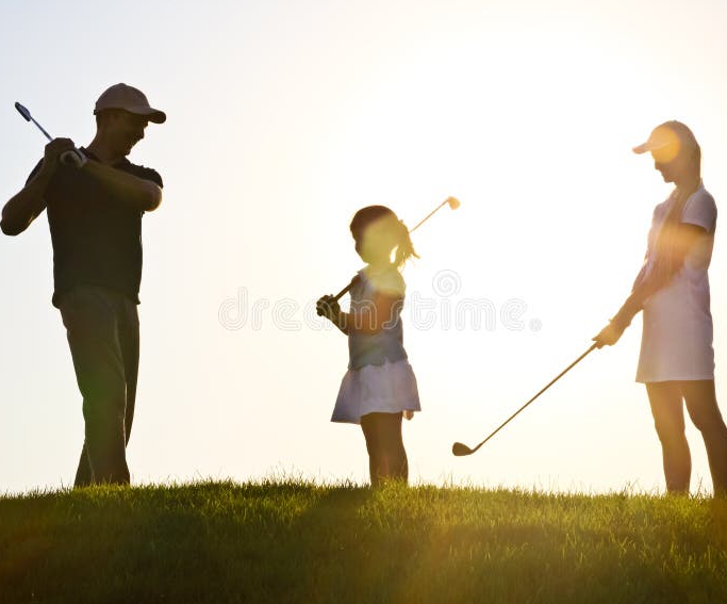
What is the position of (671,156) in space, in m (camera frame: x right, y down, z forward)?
(2.23, -1.06, 8.33)

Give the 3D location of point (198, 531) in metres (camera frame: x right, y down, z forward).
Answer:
(-1.02, 1.42, 7.16)

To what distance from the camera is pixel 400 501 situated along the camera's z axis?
305 inches

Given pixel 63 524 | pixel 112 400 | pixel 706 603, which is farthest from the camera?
pixel 112 400

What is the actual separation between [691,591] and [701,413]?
7.05ft

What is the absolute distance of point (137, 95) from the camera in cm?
903

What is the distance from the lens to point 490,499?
8123 mm

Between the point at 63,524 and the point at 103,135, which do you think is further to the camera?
the point at 103,135

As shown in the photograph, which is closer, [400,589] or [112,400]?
[400,589]

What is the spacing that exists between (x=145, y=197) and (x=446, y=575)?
160 inches

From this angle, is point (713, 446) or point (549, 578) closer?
point (549, 578)

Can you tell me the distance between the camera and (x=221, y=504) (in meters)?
7.90

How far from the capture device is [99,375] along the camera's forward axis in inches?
345

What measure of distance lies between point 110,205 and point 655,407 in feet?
14.4

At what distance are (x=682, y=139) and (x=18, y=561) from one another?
5.33 meters

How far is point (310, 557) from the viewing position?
6727 mm

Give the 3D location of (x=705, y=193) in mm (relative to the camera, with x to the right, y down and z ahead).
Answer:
(2457, -781, 8238)

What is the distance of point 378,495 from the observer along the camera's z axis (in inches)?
315

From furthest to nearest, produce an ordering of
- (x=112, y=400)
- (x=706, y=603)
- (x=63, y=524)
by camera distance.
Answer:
(x=112, y=400) → (x=63, y=524) → (x=706, y=603)

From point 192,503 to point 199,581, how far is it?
5.08 feet

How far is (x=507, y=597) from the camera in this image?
6137mm

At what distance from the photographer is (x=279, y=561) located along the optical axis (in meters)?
6.65

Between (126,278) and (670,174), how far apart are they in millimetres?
4183
